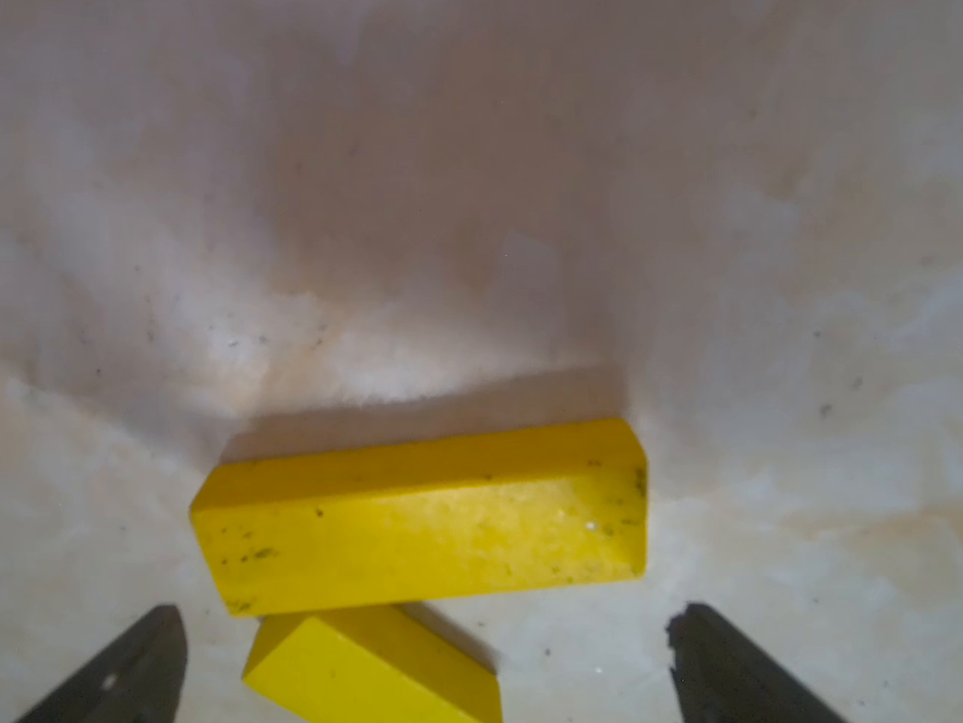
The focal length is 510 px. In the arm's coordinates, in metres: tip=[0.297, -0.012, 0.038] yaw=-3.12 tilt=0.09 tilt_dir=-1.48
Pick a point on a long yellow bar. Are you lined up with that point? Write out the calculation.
Long yellow bar: at (421, 521)
Where the gripper would land: (427, 583)
Offset right in the image ≈ -0.001 m
Offset up in the image ≈ 0.015 m
Image right, in the arm's axes = (cos(yaw), sin(yaw)) = (cos(-3.12), sin(-3.12)) = (-1.000, -0.022)
Image up, in the arm's axes = (-sin(yaw), cos(yaw)) = (0.022, -1.000)
Move = offset right * image right + offset up * image up = -0.001 * (-1.000, -0.022) + 0.015 * (0.022, -1.000) = (0.001, -0.015) m
Target = tip + move = (0.297, -0.012) + (0.001, -0.015) = (0.298, -0.027) m
Length of the move = sqrt(0.001^2 + (-0.015)^2) = 0.015 m
Lined up (within 0.02 m)? 0.015 < 0.02, so yes
